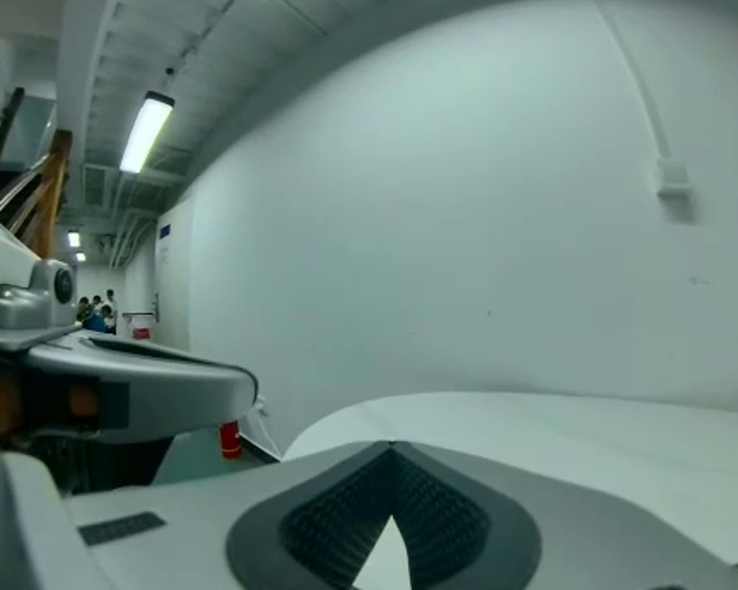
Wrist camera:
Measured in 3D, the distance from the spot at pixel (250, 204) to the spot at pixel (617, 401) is 1.842 m.
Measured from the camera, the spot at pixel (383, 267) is 0.889 m away.
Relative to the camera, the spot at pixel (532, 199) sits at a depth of 0.608 m.
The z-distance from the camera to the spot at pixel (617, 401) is 0.440 m.
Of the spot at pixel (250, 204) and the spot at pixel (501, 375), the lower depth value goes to the spot at pixel (501, 375).
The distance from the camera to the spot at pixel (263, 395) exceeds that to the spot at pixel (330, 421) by 0.849 m.
